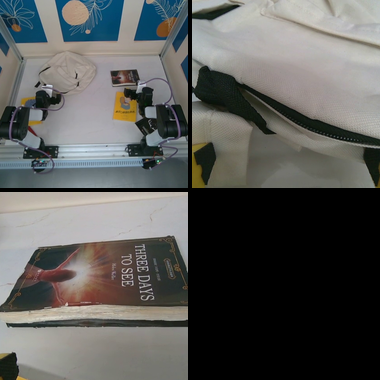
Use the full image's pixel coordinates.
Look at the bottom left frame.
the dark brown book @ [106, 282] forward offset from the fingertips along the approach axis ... 0.13 m.
